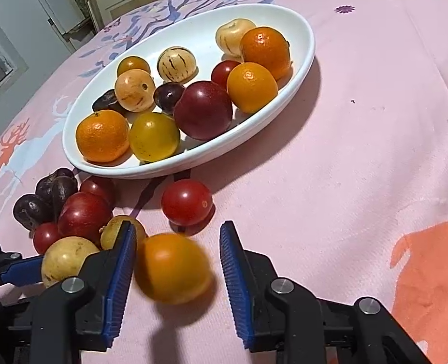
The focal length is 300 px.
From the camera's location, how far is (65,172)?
0.247m

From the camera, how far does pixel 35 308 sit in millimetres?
61

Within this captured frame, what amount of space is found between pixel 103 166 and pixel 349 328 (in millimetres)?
217

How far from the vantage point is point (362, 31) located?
25.2cm

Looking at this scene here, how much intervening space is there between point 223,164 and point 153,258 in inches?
3.98

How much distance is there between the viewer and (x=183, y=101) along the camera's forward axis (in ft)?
0.644

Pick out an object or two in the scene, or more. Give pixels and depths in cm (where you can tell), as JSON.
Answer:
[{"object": "pink tablecloth", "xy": [394, 115], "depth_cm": 17.4}, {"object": "blurred orange fruit", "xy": [172, 267], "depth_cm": 12.1}, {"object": "white plate", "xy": [298, 67]}, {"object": "yellow pear-like fruit", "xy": [68, 257], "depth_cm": 14.4}]

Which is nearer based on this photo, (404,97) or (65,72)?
(404,97)

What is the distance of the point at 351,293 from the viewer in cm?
12.1

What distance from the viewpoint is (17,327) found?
5.9cm

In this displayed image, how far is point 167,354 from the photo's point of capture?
0.132 meters

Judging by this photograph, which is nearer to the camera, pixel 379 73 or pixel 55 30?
pixel 379 73

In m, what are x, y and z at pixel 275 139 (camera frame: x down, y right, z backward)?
(-0.029, 0.036, -0.204)

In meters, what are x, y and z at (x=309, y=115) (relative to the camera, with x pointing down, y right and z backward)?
(-0.046, 0.063, -0.206)

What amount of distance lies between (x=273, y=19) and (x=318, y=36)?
0.169 feet

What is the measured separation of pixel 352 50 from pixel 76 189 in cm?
26.8

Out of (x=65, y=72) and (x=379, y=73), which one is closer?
(x=379, y=73)

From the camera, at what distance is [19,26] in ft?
3.532
